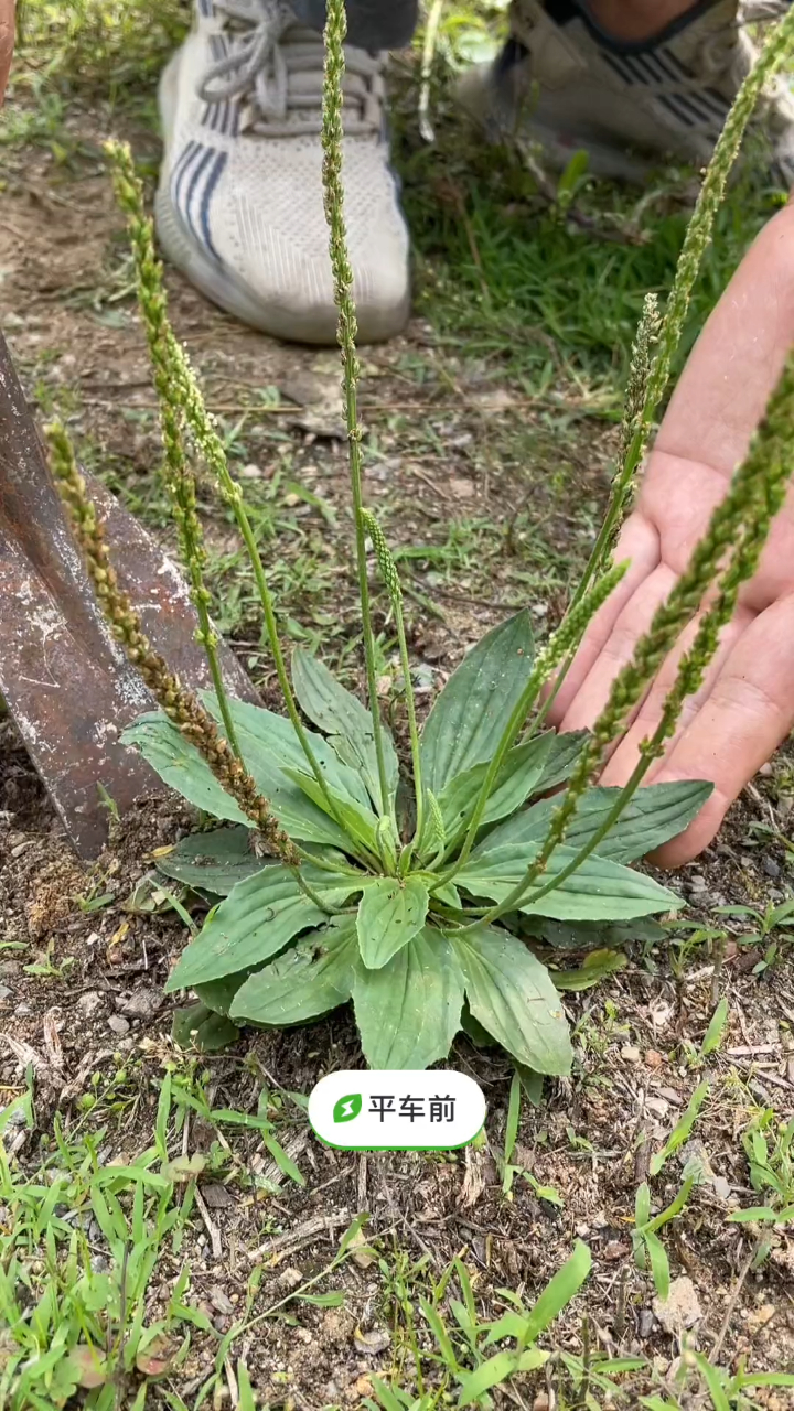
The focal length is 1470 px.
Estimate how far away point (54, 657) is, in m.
0.611
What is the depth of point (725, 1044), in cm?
54.6
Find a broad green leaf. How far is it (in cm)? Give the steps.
Location: (624, 832)
Edge pixels: (475, 850), (701, 807)
Apparent size = √((701 − 475)² + (850 − 807)²) = 230 px
True size ≈ 8.5 cm
Depth = focal length × true size / apparent size = 1470 × 8.5 / 230 = 54.3 cm
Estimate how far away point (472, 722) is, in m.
0.592
